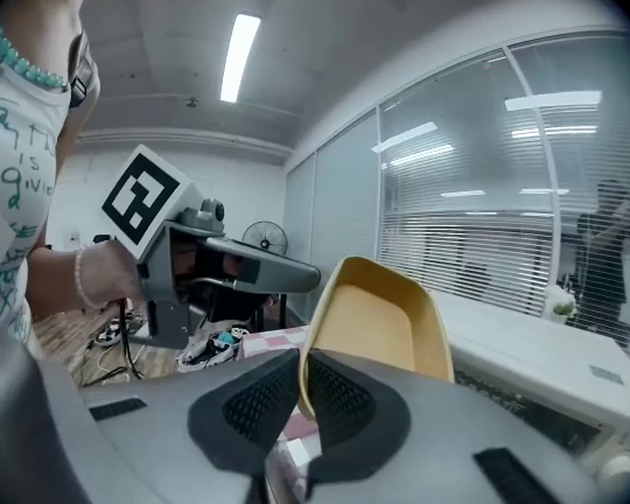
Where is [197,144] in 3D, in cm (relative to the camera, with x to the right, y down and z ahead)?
(-209.1, -200.1, 256.7)

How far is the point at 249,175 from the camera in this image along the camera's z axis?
2.951 metres

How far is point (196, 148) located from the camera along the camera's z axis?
2562 millimetres

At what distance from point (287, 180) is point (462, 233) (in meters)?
2.845

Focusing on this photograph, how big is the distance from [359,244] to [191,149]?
3305 millimetres

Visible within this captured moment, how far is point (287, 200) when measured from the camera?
301.4cm

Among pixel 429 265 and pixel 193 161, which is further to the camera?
pixel 193 161

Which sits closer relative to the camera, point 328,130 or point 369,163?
point 369,163

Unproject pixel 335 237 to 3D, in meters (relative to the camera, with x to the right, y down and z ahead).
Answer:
(0.208, -0.149, 1.780)

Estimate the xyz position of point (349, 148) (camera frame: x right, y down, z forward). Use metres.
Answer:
(0.341, -1.018, 1.601)

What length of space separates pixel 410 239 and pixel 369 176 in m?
0.650

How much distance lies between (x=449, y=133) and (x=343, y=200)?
3.416 feet

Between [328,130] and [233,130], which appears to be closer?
[328,130]

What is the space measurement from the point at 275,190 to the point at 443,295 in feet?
10.516

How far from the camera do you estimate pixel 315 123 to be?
2.183 metres

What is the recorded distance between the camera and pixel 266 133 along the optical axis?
110.57 inches

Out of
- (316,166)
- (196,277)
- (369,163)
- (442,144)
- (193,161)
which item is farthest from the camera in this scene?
(193,161)

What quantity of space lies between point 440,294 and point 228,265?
0.431 meters

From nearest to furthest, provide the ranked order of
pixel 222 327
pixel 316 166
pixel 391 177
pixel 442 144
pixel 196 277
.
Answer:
pixel 196 277
pixel 442 144
pixel 391 177
pixel 222 327
pixel 316 166

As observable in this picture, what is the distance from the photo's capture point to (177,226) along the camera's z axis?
0.097 meters

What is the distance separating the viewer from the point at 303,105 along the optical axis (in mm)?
2501

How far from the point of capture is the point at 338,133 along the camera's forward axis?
1744mm

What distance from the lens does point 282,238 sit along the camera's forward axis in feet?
9.878
